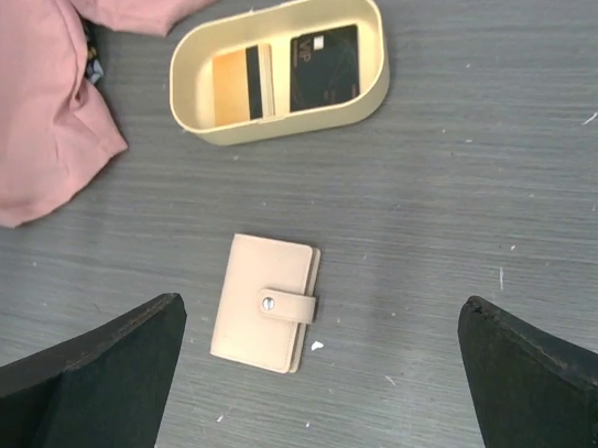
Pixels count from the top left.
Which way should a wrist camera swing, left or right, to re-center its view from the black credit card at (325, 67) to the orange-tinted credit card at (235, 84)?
left
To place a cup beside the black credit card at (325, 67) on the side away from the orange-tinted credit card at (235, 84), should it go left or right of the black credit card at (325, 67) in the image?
right
